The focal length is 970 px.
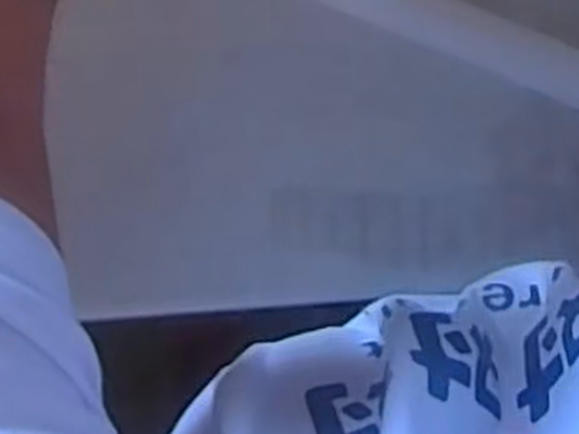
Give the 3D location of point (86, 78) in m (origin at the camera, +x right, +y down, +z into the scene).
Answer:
(-0.078, -0.053, 0.391)

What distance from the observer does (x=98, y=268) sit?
0.40 m

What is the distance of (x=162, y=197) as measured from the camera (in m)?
0.40

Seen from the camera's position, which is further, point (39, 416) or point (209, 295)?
point (209, 295)

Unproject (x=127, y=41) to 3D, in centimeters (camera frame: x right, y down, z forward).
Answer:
(-6.2, -6.8, 39.3)

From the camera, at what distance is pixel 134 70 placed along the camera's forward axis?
396mm

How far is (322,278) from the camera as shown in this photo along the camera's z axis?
0.41m

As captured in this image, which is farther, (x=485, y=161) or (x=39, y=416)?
(x=485, y=161)

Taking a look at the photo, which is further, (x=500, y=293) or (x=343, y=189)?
(x=343, y=189)

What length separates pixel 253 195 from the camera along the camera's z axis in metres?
0.41

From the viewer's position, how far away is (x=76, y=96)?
39.0cm

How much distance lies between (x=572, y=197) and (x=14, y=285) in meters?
0.25

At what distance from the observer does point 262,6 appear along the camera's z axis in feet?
1.31

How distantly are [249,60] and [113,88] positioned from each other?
55mm

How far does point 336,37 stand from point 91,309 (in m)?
0.15

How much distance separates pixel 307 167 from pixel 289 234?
0.096 ft

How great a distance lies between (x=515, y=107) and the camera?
403 millimetres

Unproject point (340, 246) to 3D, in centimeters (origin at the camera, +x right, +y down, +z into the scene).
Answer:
(2.2, 1.3, 40.9)

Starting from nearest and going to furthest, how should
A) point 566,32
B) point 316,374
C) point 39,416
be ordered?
1. point 39,416
2. point 316,374
3. point 566,32

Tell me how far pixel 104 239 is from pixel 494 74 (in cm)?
17.3

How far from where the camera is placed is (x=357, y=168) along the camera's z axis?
40.8 cm

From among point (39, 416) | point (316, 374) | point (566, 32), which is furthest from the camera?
point (566, 32)
